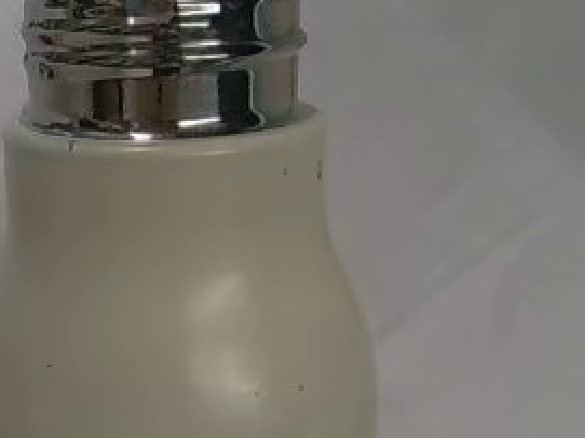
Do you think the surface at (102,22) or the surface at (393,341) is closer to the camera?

The surface at (102,22)

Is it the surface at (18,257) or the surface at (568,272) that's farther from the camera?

The surface at (568,272)

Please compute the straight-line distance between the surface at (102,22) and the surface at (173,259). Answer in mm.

33 mm

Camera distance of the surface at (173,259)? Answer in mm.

113 mm

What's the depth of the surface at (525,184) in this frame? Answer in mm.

510 mm

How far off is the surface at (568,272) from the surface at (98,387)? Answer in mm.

432 mm

